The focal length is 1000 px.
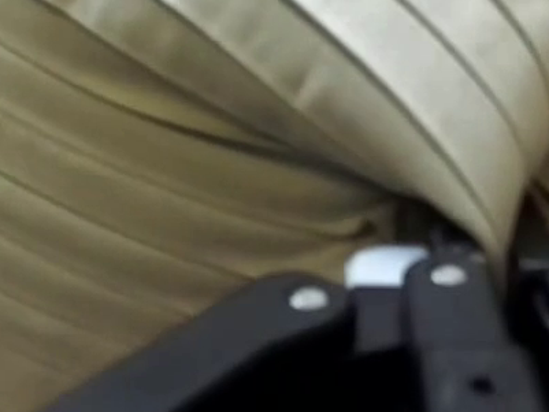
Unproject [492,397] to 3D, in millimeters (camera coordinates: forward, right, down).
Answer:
(97, 21, 18)

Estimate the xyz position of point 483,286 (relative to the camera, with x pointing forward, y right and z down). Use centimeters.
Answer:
(12.6, 2.6, 1.0)

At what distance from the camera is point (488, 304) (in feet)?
0.40

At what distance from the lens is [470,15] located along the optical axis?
0.15 meters

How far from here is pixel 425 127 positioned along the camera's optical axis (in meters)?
0.15

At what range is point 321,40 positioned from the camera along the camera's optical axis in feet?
0.48

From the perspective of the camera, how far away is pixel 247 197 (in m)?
0.16

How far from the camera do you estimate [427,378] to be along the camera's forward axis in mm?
100

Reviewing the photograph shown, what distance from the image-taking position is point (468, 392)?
3.85 inches

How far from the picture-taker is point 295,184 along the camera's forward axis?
0.16m

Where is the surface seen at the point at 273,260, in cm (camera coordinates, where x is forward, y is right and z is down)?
(16.1, 0.0, 0.9)

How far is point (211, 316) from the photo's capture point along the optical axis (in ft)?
0.39
